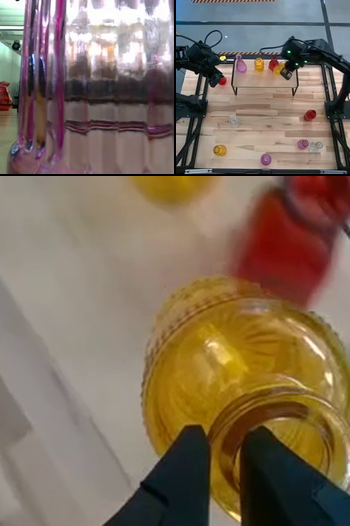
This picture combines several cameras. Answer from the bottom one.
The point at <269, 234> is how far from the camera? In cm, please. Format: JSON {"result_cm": 22.7}
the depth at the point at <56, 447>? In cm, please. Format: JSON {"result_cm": 42.0}
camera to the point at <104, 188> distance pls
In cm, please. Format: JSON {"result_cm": 30.4}
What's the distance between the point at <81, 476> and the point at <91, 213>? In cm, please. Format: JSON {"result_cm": 23.0}
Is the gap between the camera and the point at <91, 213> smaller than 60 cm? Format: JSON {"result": true}
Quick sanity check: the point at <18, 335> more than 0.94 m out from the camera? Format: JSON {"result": false}
